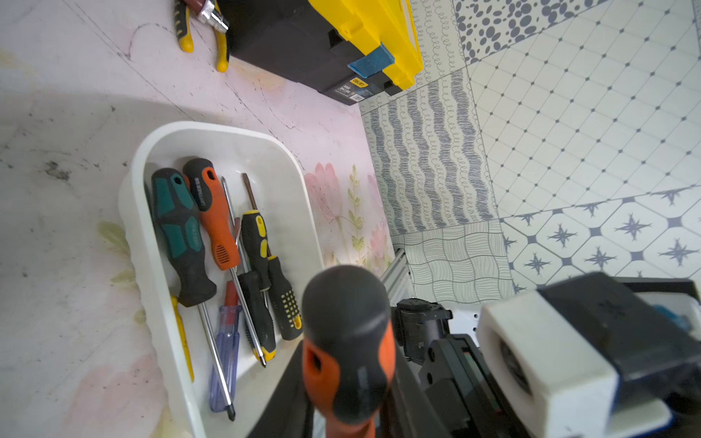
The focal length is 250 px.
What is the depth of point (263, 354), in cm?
25.0
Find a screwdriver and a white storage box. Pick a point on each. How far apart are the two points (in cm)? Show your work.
Screwdriver: at (176, 216), depth ~ 19.7 cm
White storage box: at (239, 151), depth ~ 26.1 cm
Gap in the image plane ~ 6.8 cm
Depth gap = 26.1 - 19.7 = 6.4 cm
Straight-line distance = sqrt(gap in the image plane**2 + depth gap**2) = sqrt(6.8**2 + 6.4**2) = 9.3 cm
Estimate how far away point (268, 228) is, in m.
0.315
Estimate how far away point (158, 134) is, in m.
0.166
